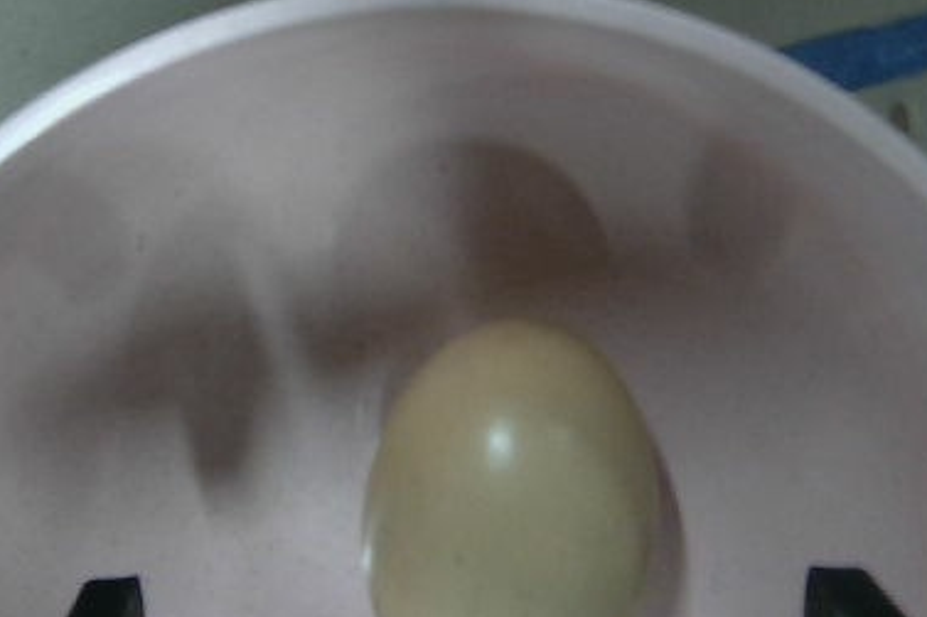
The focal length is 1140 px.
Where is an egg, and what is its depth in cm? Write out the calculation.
Location: (515, 478)
Edges: (367, 498), (649, 545)
Size in the image = √((649 - 367)² + (545 - 498)²) = 286 px
Real size ≈ 3.9 cm
Depth = focal length × real size / size in the image = 1140 × 3.9 / 286 = 15.5 cm
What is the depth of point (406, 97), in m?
0.154
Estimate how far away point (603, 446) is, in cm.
15.5
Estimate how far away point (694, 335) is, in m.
0.173
